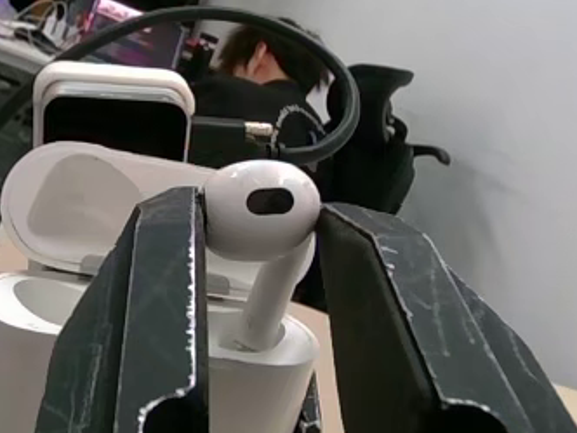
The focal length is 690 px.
Which is nearer to the camera, would you say: pixel column 490, row 376 or the spot seen at column 261, row 216? Reply in plain English. -> Pretty sure it's pixel column 490, row 376.
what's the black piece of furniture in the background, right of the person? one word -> Chair
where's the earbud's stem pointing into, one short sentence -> The earbud's stem is in the open white charging case.
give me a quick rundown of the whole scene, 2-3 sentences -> Two worn dark gripper fingers are around a white earbud at an open white case. Behind it are a white-framed device with a dark face and a looping black cable. In the background, a dark-haired person in black is by a black chair, with a lit screen at the upper left and a plain pale wall on the right.
